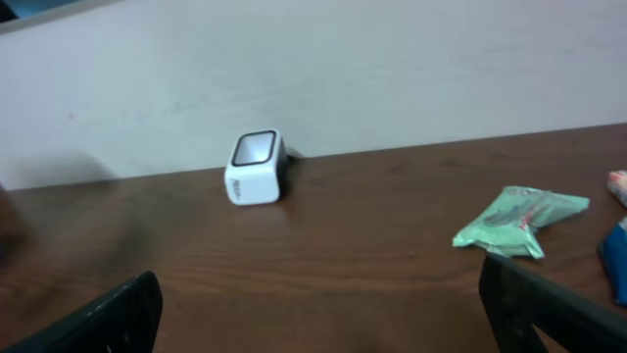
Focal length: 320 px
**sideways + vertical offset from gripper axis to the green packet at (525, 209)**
Right: 22.2 cm, down: 9.7 cm

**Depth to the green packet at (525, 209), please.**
About 32.8 cm

